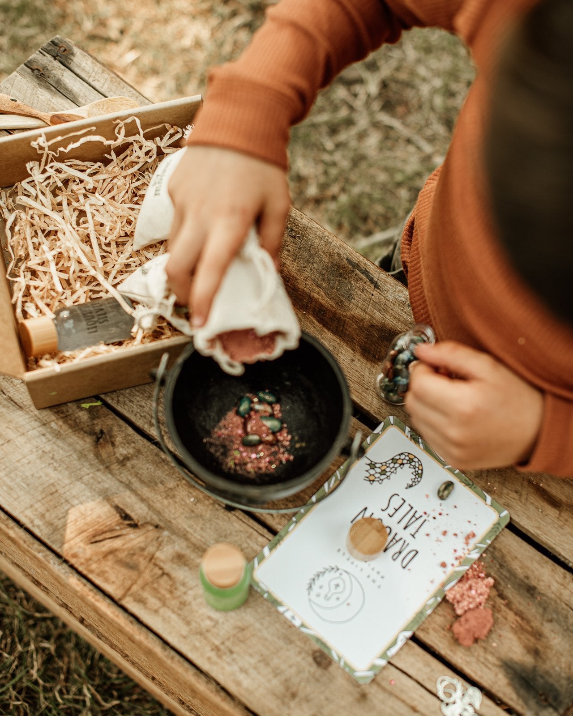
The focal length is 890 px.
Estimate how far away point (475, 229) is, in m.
0.56
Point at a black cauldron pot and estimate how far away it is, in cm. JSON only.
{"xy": [299, 404], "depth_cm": 64.5}
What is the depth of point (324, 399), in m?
0.63
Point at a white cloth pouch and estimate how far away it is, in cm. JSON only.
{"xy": [230, 308], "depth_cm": 54.9}
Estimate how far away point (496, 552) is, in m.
0.66
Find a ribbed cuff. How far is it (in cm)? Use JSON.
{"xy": [245, 120], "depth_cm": 56.6}
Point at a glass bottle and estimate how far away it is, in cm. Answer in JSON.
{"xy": [77, 326], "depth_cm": 63.9}
